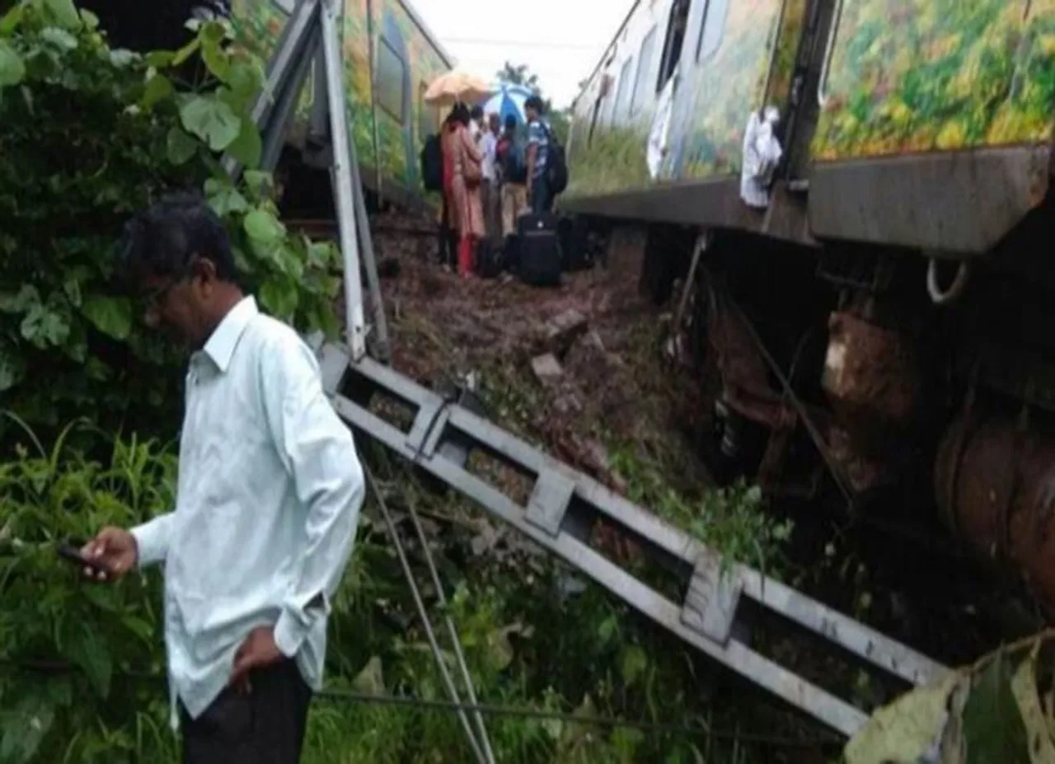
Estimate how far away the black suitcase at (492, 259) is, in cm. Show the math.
Edges: (490, 236), (490, 277)
Physical size ≈ 37.0 cm
Apparent size = 277 − 236 = 41 px
Focal length ≈ 1600 px
Depth = focal length × physical size / apparent size = 1600 × 37.0 / 41 = 1443.9 cm
